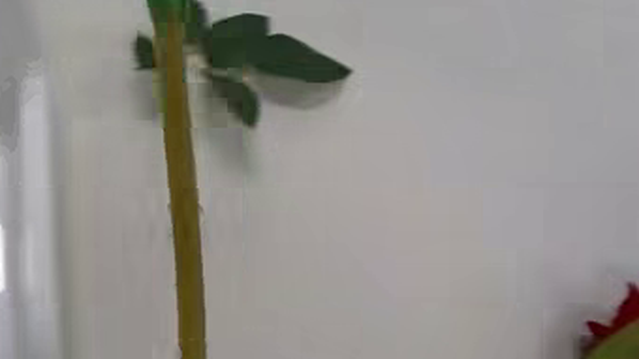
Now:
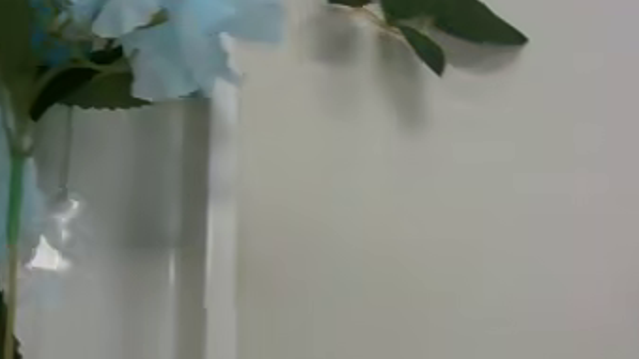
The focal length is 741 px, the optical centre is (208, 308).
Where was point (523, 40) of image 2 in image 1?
[346, 71]
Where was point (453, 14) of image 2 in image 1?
[275, 56]
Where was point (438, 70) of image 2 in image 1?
[259, 116]
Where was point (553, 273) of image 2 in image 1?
[387, 293]
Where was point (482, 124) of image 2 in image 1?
[309, 160]
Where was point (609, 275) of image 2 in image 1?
[442, 287]
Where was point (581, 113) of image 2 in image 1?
[406, 135]
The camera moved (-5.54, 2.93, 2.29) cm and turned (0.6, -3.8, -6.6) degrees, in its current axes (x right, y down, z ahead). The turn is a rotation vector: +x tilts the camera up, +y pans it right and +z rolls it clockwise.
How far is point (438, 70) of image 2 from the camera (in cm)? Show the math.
Match in image 1: (259, 116)
Lens distortion: small
Without the rotation = (259, 116) rotated by (-0.6, 3.8, 6.6) degrees = (330, 133)
Disparity in x = 330 - 438 = -108 px
Pixels from centre = 330 - 208 = 122 px
Depth = (focal length * move right - pixels from centre * move ahead) / disparity = (741 * (-5.54) - 122 * 2.29) / (-108) = (-4105.14 - 279.38) / (-108) = -4384.52 / (-108) = 40.6 cm
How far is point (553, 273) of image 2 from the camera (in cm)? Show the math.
Match in image 1: (387, 293)
Lens distortion: small
Without the rotation = (387, 293) rotated by (-0.6, 3.8, 6.6) degrees = (440, 324)
Disparity in x = 440 - 553 = -113 px
Pixels from centre = 440 - 208 = 232 px
Depth = (focal length * move right - pixels from centre * move ahead) / disparity = (741 * (-5.54) - 232 * 2.29) / (-113) = (-4105.14 - 531.28) / (-113) = -4636.42 / (-113) = 41.0 cm
